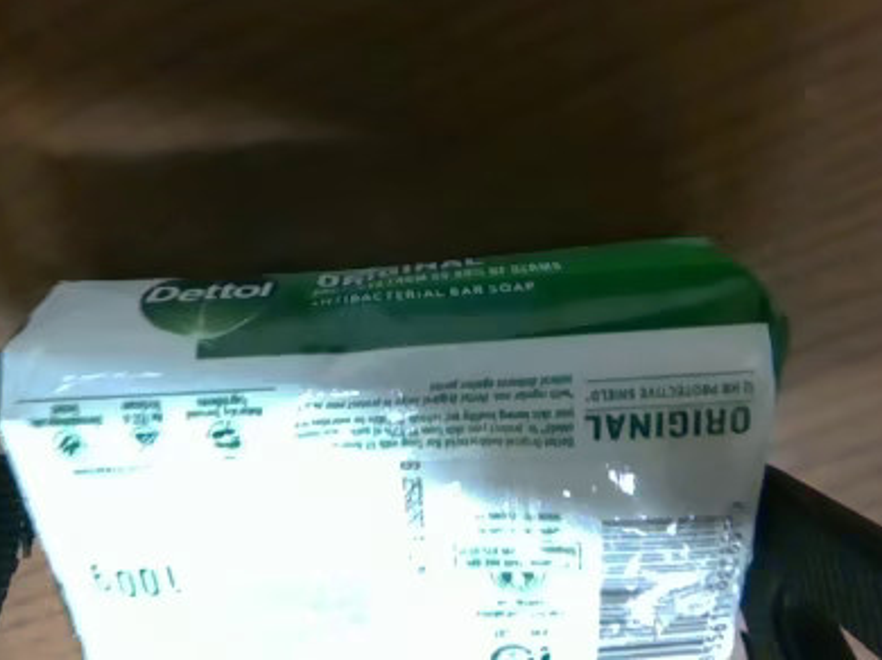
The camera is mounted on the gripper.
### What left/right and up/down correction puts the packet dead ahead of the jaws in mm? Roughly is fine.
right by 5 millimeters; up by 16 millimeters

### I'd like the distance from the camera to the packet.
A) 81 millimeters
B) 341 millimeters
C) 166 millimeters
A

